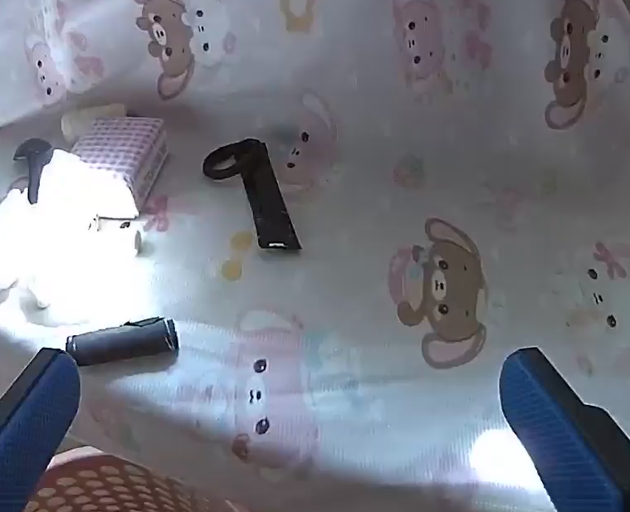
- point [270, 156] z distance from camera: 33.1 cm
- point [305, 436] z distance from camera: 19.6 cm
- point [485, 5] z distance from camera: 26.2 cm
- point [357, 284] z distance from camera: 25.6 cm
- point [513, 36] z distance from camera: 27.0 cm
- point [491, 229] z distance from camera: 28.9 cm
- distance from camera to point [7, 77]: 31.3 cm
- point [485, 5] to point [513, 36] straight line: 2.6 cm
